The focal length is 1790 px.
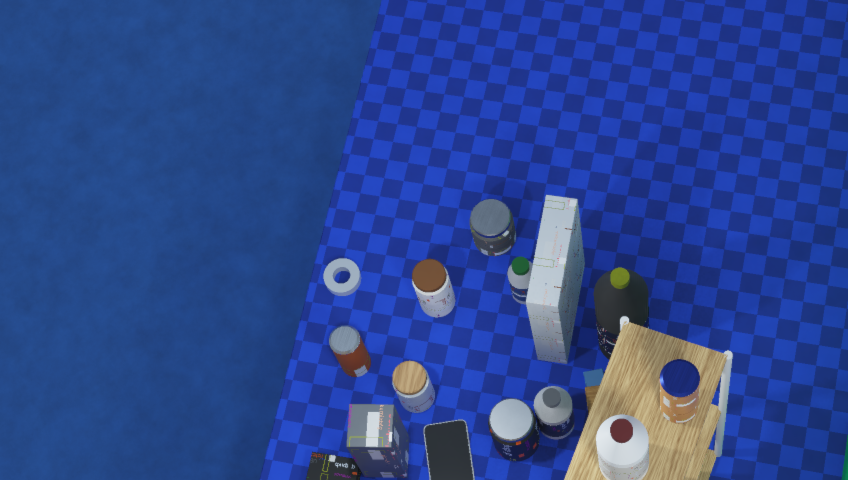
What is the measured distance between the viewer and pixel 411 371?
3.00 meters

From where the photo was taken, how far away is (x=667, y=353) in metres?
2.53

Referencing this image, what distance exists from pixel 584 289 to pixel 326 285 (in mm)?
458

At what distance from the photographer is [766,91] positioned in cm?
323.9

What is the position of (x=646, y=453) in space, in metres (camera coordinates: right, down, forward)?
(0.296, 0.284, 2.382)

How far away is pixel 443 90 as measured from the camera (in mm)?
3321

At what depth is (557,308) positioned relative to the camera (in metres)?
2.83

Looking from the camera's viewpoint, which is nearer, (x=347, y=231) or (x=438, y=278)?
(x=438, y=278)

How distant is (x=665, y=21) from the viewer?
10.885 feet

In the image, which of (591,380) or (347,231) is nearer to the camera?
(591,380)

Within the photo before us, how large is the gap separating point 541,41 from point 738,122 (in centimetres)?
39.8

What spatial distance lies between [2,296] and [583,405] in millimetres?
1700

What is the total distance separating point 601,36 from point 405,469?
2.944 feet

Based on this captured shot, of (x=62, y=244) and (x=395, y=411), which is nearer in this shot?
(x=395, y=411)

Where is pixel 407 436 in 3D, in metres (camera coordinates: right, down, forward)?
(-0.028, 0.336, 3.053)

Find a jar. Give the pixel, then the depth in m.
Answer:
(413, 386), 2.991 m

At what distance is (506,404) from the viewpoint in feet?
9.67

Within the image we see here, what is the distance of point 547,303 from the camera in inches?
111.29
